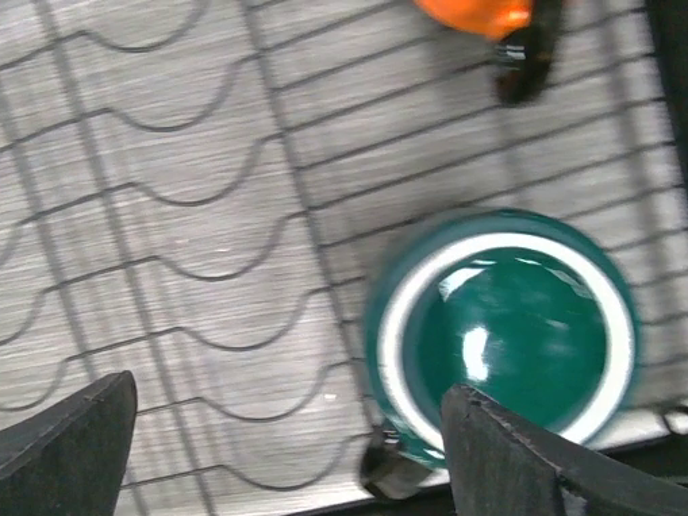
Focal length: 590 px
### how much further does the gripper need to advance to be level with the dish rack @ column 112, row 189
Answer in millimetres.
The fingertips would come level with the dish rack @ column 112, row 189 after a forward move of 141 millimetres.

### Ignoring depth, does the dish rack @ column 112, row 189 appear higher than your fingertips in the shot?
Yes.

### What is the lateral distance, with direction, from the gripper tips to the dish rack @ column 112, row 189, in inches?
For the fingers to line up with the dish rack @ column 112, row 189, the hand should shift 3.3 inches to the left.

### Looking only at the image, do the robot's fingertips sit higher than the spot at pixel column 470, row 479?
Yes.

